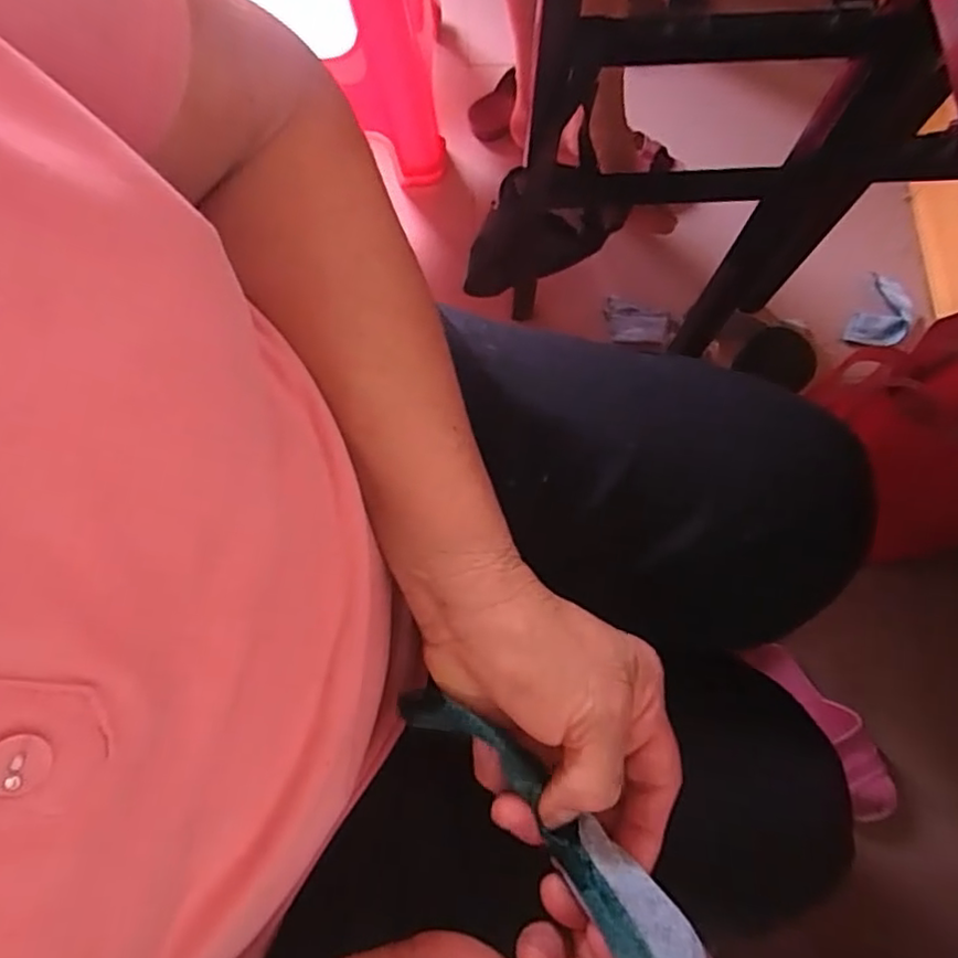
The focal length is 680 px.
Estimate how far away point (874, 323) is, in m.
1.024
